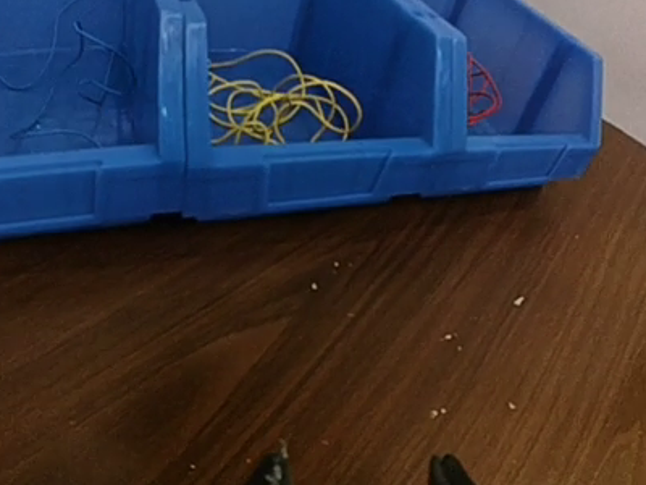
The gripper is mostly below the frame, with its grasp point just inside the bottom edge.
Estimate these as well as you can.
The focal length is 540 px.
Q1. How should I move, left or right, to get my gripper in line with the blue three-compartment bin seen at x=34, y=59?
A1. Left.

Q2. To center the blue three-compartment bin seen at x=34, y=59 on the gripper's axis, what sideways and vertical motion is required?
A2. 25.2 centimeters left, 3.5 centimeters up.

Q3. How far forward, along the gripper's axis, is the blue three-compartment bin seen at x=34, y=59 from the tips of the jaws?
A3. About 30.9 centimeters.

